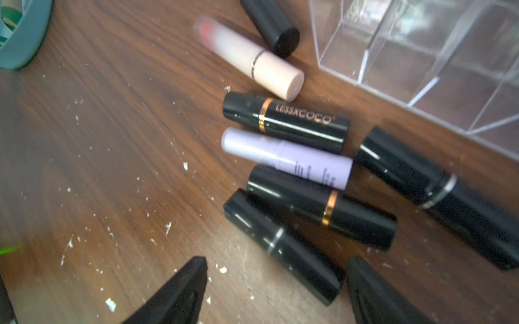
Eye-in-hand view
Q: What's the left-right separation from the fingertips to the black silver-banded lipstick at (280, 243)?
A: Right 7 mm
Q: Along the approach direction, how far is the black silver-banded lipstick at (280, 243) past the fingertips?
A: Approx. 10 mm
